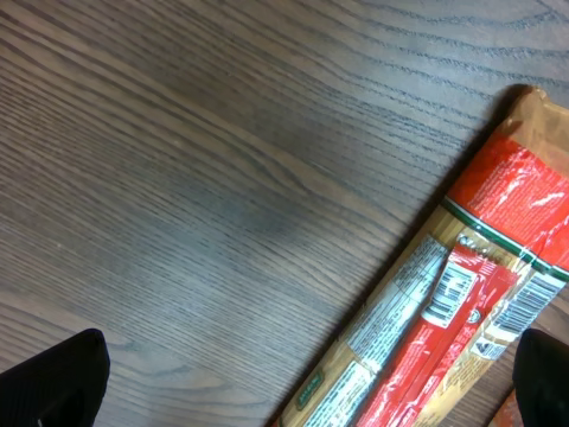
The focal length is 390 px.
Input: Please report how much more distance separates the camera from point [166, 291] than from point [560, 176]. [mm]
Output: 75
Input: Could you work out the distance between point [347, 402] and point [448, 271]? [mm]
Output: 100
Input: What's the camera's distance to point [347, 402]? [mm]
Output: 222
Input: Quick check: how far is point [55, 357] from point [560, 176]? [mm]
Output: 201
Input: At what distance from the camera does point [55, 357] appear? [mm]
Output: 79
